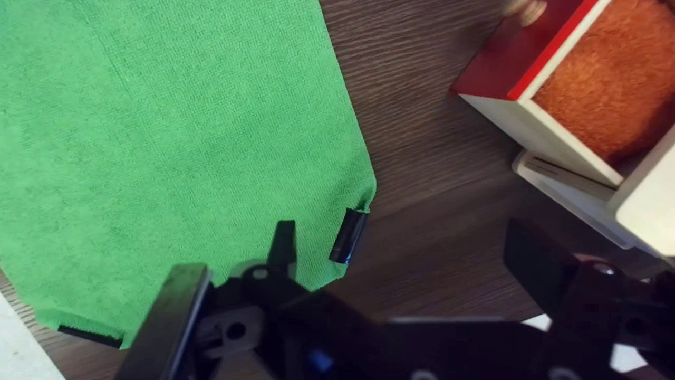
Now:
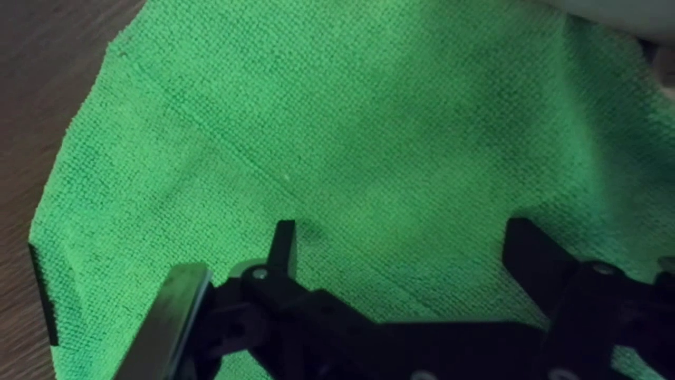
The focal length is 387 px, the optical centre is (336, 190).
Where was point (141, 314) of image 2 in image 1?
[247, 235]
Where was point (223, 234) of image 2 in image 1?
[312, 197]
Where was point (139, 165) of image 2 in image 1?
[273, 151]
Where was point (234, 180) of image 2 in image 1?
[326, 170]
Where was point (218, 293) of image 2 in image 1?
on the gripper
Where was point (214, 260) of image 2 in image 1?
[301, 211]
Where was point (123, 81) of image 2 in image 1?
[281, 103]
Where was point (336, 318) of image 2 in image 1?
on the gripper
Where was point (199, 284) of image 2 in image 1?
on the gripper
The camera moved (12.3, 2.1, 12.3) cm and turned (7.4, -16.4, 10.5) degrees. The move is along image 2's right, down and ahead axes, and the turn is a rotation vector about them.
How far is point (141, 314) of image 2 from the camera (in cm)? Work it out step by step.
In image 1: (247, 235)
Lens distortion: small
With the camera's turn undone = (247, 235) rotated by (-7.4, 16.4, -10.5) degrees = (372, 291)
Shift in x = 372 − 141 = 231 px
Pixels from centre = 372 − 336 = 36 px
Depth = (focal length × move right − pixels from centre × move ahead) ÷ shift = (387 × 12.3 − 36 × 12.3) ÷ 231 = (4760.1 − 442.8) ÷ 231 = 4317.3 ÷ 231 = 18.7 cm
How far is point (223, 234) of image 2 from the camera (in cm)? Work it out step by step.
In image 1: (312, 197)
Lens distortion: small
With the camera's turn undone = (312, 197) rotated by (-7.4, 16.4, -10.5) degrees = (431, 242)
Shift in x = 431 − 223 = 208 px
Pixels from centre = 431 − 336 = 95 px
Depth = (focal length × move right − pixels from centre × move ahead) ÷ shift = (387 × 12.3 − 95 × 12.3) ÷ 208 = (4760.1 − 1168.5) ÷ 208 = 3591.6 ÷ 208 = 17.3 cm
